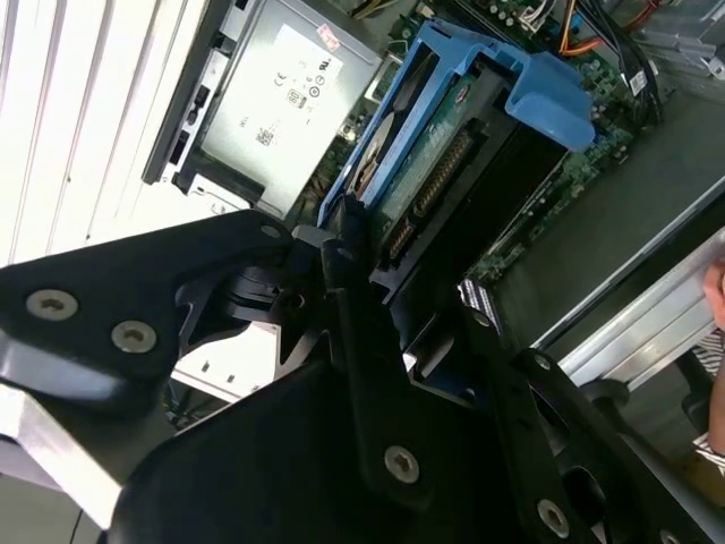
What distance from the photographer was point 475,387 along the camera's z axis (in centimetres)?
10.1

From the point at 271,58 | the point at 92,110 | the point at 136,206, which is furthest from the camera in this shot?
the point at 136,206

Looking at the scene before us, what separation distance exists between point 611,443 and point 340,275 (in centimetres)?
7.0

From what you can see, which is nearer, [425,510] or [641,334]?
[425,510]

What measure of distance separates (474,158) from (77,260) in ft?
0.29

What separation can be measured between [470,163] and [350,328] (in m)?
0.06

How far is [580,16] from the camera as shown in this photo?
34.7 centimetres

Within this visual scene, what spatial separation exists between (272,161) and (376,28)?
7.09 inches

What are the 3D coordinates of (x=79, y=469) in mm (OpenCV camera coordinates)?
(-38, 27, 60)

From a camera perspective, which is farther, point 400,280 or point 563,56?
point 563,56

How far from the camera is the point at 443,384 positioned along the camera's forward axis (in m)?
0.12

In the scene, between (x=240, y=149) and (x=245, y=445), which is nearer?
(x=245, y=445)

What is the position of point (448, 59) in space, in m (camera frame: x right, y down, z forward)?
(0.026, -0.061, 0.130)

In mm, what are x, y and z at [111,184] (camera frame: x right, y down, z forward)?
(-283, -98, 507)

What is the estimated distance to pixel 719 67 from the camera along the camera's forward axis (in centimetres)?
27.3

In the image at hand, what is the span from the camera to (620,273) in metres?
0.34

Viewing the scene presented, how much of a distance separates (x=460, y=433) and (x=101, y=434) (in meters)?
0.06

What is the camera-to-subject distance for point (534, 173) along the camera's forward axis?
0.363 ft

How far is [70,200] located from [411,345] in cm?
53.5

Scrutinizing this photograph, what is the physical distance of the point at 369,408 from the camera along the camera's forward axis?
70mm

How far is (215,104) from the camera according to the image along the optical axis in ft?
0.97

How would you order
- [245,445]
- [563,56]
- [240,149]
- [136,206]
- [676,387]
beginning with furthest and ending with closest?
[676,387], [136,206], [563,56], [240,149], [245,445]

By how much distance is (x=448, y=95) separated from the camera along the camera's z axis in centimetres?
12.9
